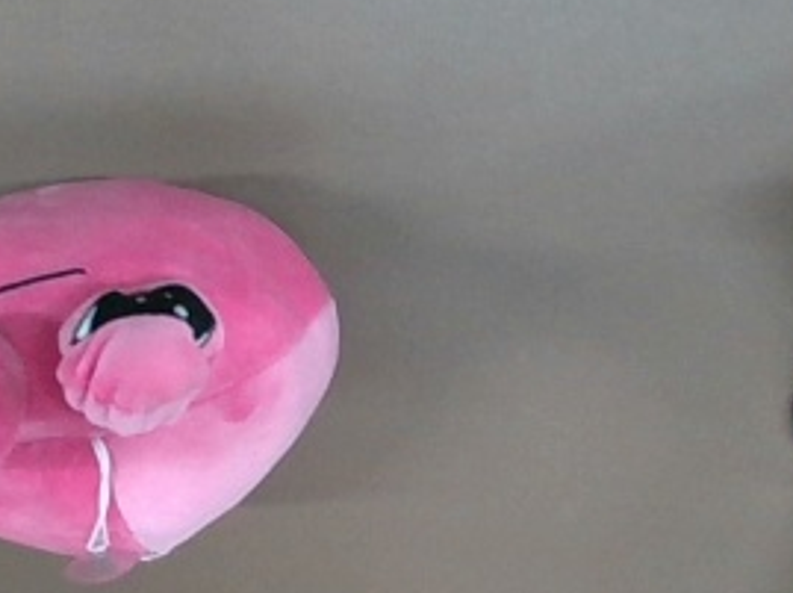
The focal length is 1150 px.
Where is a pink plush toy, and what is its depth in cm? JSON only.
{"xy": [86, 364], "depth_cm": 33.7}
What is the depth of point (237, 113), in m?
0.503
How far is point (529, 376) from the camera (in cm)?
53.3
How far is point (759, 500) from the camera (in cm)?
54.9
